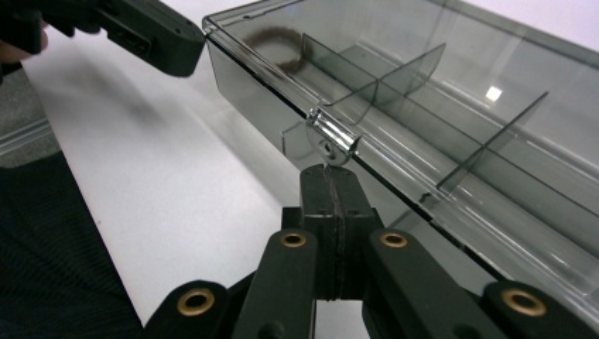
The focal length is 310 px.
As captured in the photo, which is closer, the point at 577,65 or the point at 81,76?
the point at 577,65

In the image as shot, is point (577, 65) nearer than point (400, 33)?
Yes

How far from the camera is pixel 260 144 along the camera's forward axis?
16.6 centimetres

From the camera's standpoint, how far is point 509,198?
0.141 metres

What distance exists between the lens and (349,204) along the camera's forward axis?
80 millimetres

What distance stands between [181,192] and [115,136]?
2.39 inches

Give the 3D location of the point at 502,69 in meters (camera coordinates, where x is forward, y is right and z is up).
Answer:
(0.163, 0.109, 0.053)

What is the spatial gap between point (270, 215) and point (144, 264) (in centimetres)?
5.5

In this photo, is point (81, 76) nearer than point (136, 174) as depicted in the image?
No

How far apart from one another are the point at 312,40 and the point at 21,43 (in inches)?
5.76

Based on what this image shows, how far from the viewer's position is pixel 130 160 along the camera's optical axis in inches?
6.33

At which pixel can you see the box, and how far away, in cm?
(424, 91), 18.9 cm

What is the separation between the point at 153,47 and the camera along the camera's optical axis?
135 millimetres

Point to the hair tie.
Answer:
(277, 44)

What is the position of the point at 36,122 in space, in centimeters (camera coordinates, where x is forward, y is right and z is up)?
(105.6, -91.1, 16.3)

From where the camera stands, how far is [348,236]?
75 mm

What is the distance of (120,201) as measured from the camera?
0.475ft

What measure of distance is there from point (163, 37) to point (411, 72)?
13.3 centimetres

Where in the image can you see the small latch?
(329, 134)

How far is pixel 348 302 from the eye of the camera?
0.367ft
